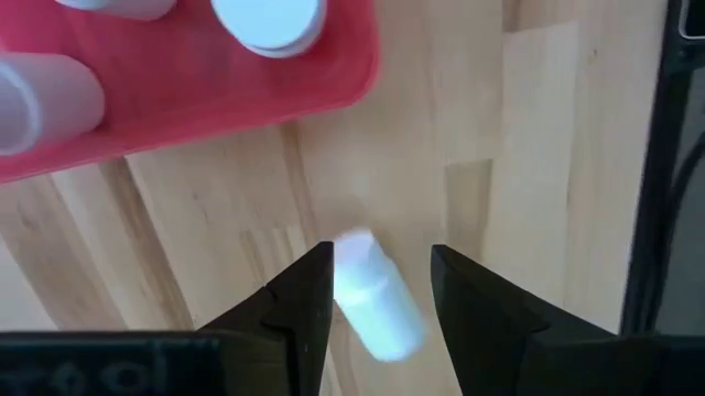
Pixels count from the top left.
Q1. gripper-frame offset to the white cap seen at [275, 28]? Give it in mm. Roughly is fine. Write numbers in words.
A1. Left thirty-seven millimetres; up seventy millimetres; forward thirty-eight millimetres.

Q2. How far away along the pointing direction is the tray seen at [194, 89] from the gripper fingertips? Give it in mm. Roughly is fine. Write numbers in words.
A2. One hundred six millimetres.

Q3. As the gripper's camera sees it, which way, up or down, to aim at the tray?
A3. Up.

Q4. Based on this wrist cam shot, is the tray left of where the TCP is now? Yes or no?
A4. Yes.

